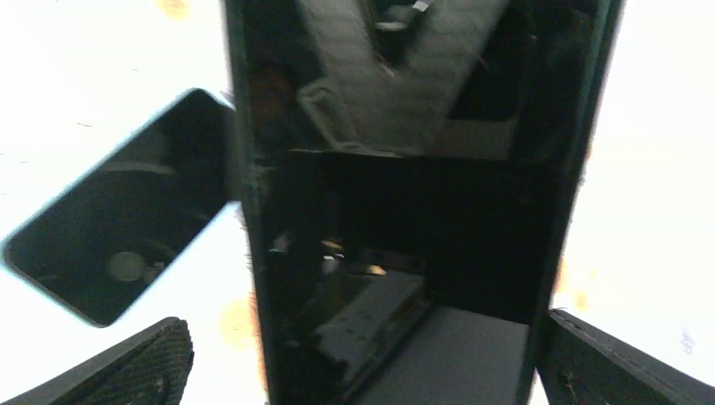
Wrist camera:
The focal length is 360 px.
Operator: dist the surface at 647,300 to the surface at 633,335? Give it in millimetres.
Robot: Roughly 50 mm in a straight line.
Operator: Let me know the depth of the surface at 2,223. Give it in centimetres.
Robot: 19.3 cm, roughly.
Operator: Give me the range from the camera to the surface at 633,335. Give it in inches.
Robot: That's 15.5 in.
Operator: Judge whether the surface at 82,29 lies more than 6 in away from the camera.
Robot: Yep.
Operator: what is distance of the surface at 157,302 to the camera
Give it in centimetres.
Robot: About 21.6 cm from the camera.
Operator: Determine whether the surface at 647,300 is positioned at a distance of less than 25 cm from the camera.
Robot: Nope.
